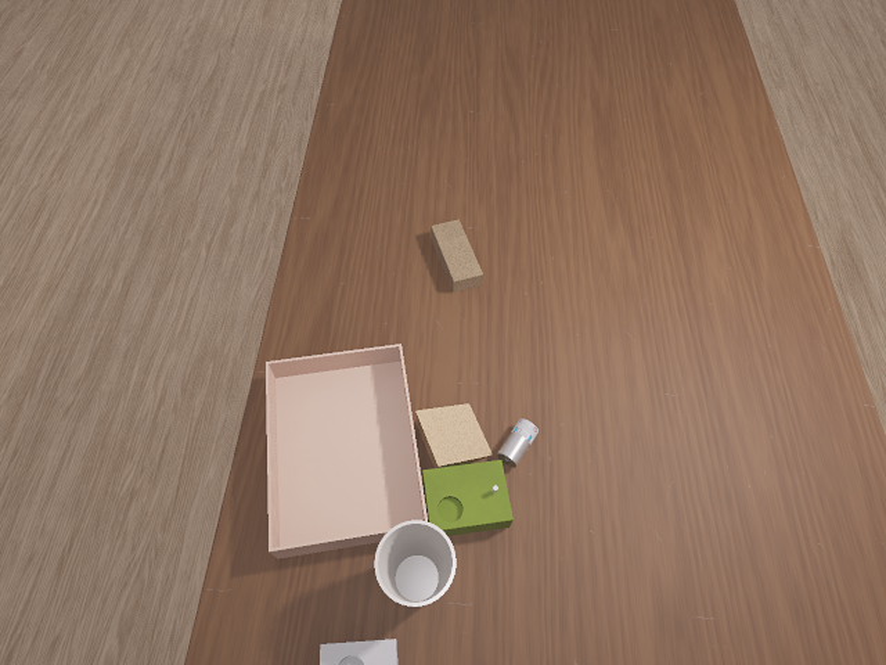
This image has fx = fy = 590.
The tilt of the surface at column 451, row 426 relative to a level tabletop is 29 deg.
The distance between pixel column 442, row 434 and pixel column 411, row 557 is 13 centimeters.
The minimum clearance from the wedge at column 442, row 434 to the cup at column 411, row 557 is 8 centimeters.
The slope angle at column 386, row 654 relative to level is 0 deg.
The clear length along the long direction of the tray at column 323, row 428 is 20 centimeters.
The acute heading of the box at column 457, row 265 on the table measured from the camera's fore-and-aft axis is 21 deg.
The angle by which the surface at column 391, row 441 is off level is 0 deg.
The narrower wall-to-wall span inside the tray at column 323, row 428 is 15 centimeters.
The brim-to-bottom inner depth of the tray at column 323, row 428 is 4 centimeters.
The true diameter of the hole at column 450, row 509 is 3 centimeters.
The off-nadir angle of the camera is 30 deg.
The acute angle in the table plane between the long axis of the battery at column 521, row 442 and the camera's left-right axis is 56 deg.
